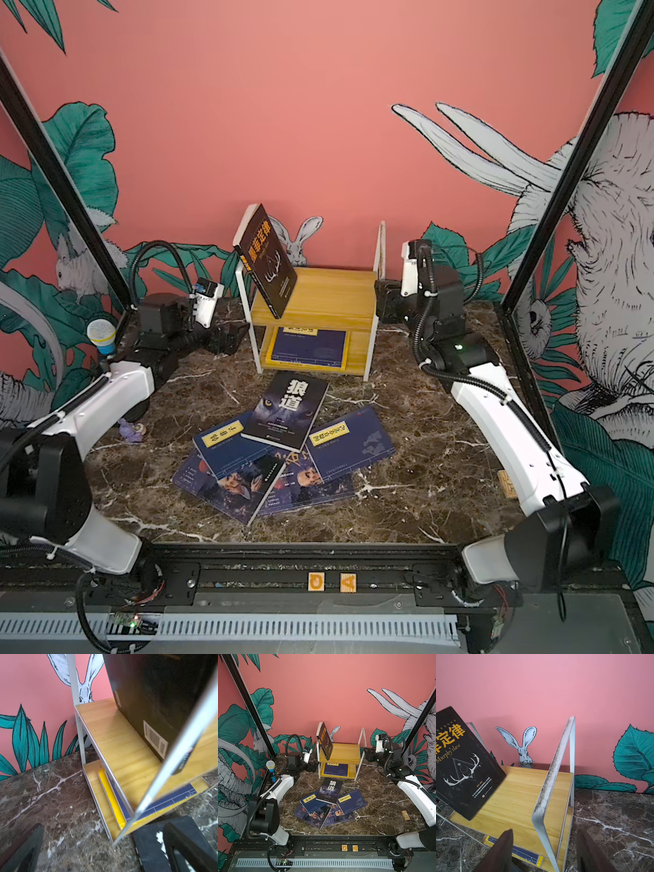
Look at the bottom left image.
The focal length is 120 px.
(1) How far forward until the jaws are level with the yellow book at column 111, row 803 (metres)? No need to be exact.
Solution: About 0.15 m along the axis.
